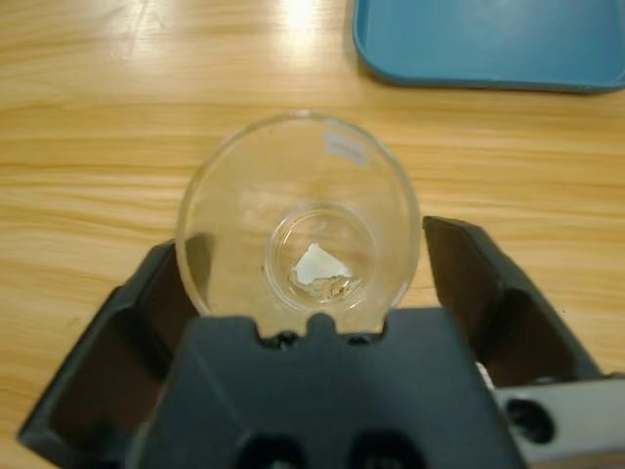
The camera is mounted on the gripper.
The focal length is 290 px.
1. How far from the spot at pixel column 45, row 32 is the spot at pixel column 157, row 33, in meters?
Looks like 0.109 m.
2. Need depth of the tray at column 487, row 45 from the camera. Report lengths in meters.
The depth is 0.169 m.
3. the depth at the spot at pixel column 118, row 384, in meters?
About 0.072 m from the camera.
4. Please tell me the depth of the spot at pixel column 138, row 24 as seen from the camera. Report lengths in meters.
Maybe 0.206 m.
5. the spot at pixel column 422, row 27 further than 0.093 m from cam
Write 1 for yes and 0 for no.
1
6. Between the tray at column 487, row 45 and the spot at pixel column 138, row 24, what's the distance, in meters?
My estimate is 0.238 m.
